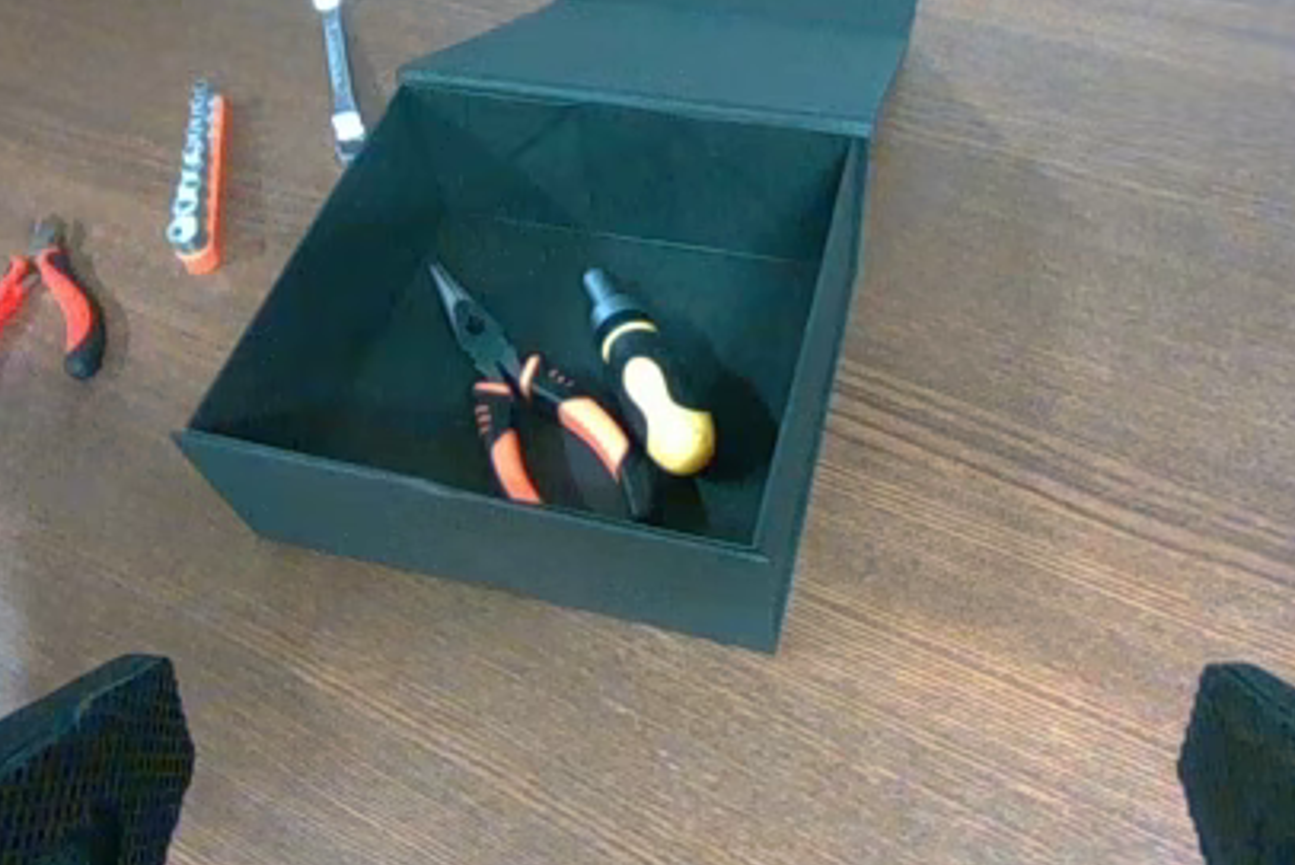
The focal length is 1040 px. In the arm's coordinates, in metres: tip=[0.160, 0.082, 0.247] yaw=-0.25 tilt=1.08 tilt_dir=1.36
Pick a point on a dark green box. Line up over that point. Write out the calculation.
Dark green box: pixel (633, 135)
Going straight down, the gripper lands: below the image
Gap right in the image ≈ -0.036 m
Gap up in the image ≈ 0.296 m
Image right, in the arm's axes = (cos(yaw), sin(yaw)) = (cos(-0.25), sin(-0.25)) = (0.969, -0.247)
Image up, in the arm's axes = (-sin(yaw), cos(yaw)) = (0.247, 0.969)
Move = gap right * image right + gap up * image up = -0.036 * (0.969, -0.247) + 0.296 * (0.247, 0.969) = (0.038, 0.296) m
Target = tip + move = (0.160, 0.082) + (0.038, 0.296) = (0.198, 0.378) m
Distance to move = sqrt(0.038^2 + 0.296^2) = 0.298 m
Lined up before the move (within 0.02 m)? 0.298 >= 0.02, so no
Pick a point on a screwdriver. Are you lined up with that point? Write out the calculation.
Screwdriver: pixel (668, 422)
Going straight down, the gripper lands: below the image
Gap right in the image ≈ -0.023 m
Gap up in the image ≈ 0.179 m
Image right, in the arm's axes = (cos(yaw), sin(yaw)) = (cos(-0.25), sin(-0.25)) = (0.969, -0.247)
Image up, in the arm's axes = (-sin(yaw), cos(yaw)) = (0.247, 0.969)
Move = gap right * image right + gap up * image up = -0.023 * (0.969, -0.247) + 0.179 * (0.247, 0.969) = (0.022, 0.179) m
Target = tip + move = (0.160, 0.082) + (0.022, 0.179) = (0.182, 0.261) m
Distance to move = sqrt(0.022^2 + 0.179^2) = 0.180 m
Lined up (within 0.02 m)? 0.180 >= 0.02, so no
